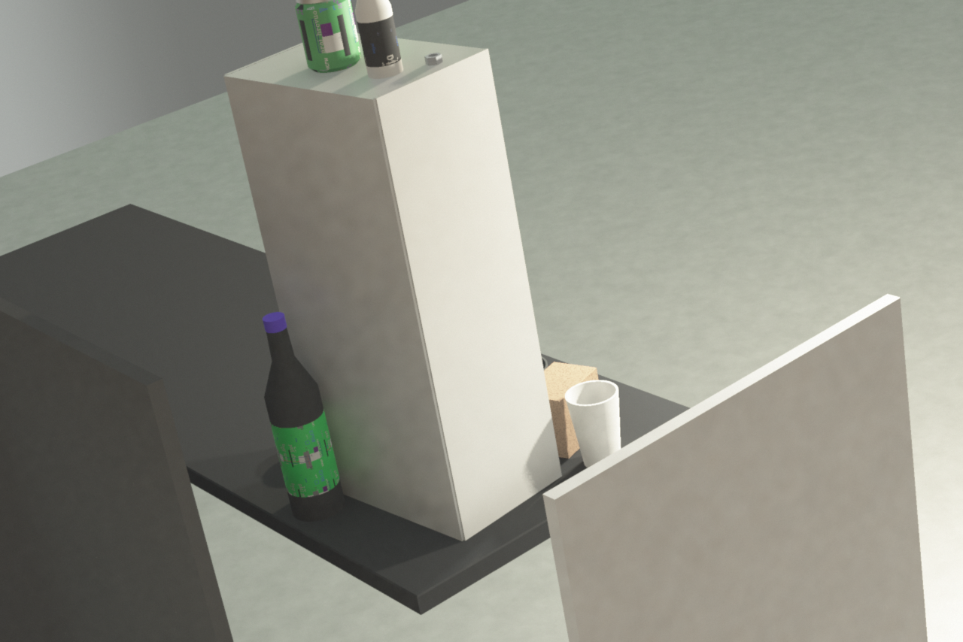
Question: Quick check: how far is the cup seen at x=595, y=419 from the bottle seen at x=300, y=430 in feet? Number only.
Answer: 1.3

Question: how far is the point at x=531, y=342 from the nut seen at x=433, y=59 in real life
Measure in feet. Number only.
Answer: 1.4

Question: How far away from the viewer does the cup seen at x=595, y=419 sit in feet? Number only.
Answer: 8.2

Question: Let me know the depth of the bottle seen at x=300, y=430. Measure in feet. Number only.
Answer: 8.1

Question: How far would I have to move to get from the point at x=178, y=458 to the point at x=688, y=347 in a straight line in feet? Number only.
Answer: 8.8

